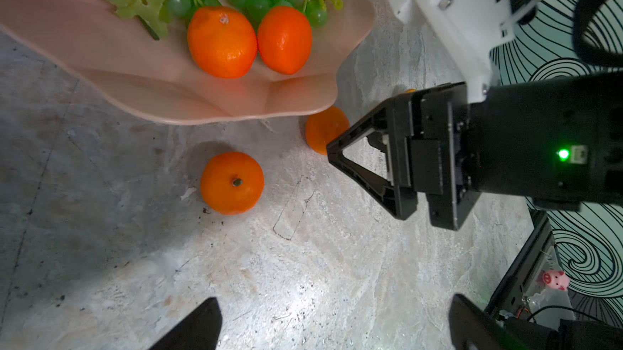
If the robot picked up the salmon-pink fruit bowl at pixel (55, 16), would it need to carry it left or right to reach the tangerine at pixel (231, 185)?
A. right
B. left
A. right
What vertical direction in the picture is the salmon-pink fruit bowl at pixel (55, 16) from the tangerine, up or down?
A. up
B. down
A. up
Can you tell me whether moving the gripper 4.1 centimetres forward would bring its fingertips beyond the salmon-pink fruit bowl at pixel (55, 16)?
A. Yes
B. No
B. No
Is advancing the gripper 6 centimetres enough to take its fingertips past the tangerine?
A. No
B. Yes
A. No
